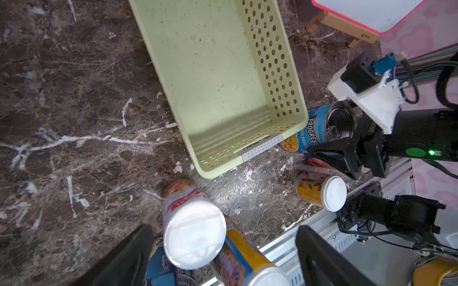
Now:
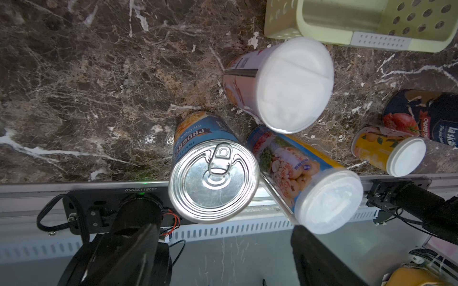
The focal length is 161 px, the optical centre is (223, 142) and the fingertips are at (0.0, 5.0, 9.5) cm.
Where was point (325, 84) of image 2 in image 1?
[217, 221]
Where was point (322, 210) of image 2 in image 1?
out of view
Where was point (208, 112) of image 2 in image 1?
[160, 238]
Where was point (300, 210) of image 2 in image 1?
out of view
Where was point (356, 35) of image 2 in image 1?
[245, 155]
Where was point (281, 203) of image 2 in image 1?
out of view
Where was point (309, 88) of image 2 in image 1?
[206, 228]
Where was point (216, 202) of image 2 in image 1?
out of view
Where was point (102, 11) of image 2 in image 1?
[47, 212]
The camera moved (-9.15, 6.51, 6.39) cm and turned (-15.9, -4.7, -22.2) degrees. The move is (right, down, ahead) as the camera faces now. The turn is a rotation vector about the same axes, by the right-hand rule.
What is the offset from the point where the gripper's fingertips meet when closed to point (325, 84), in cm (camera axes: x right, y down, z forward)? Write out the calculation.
In image 1: (217, 221)
Lens distortion: small
With the camera's turn undone = (217, 221) rotated by (15.9, 4.7, 22.2) degrees = (211, 167)
Shift in x = 211 - 325 = -114 px
Pixels from centre = 211 - 223 = -12 px
Depth = (focal length * move right - pixels from centre * move ahead) / shift = (161 * (-9.15) - (-12) * 6.39) / (-114) = (-1473.15 - (-76.68)) / (-114) = -1396.47 / (-114) = 12.2 cm
Right of the camera: about 7.7 cm
Down from the camera: about -4.1 cm
From the fingertips = (right, down, depth) - fingertips = (7.7, -4.1, 12.2) - (0.0, 5.0, 9.5) = (7.7, -9.1, 2.7) cm
Between the fingers? no
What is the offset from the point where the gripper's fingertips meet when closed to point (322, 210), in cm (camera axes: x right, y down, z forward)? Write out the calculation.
In image 1: out of view, so can't triangulate
Depth: about 14.4 cm
Right of the camera: about 8.9 cm
Down from the camera: about 5.7 cm
From the fingertips = (right, down, depth) - fingertips = (8.9, 5.7, 14.4) - (0.0, 5.0, 9.5) = (8.9, 0.7, 4.9) cm
Between the fingers? no
